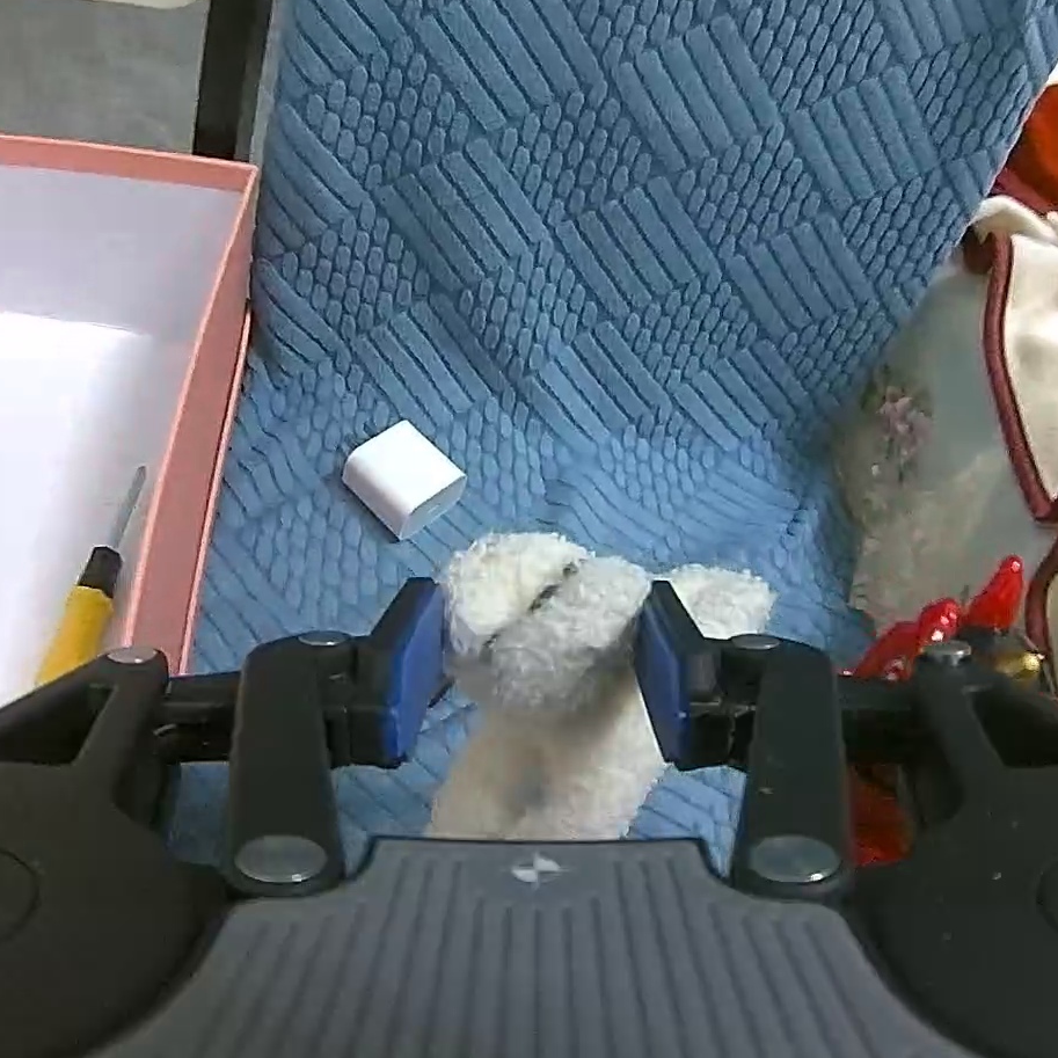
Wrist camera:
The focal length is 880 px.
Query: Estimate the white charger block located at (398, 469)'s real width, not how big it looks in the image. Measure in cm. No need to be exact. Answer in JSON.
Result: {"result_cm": 5}
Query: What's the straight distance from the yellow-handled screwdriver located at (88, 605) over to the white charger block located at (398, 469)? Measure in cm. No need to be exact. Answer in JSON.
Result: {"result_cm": 16}
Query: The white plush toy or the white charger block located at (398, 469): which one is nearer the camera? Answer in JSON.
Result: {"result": "white plush toy"}
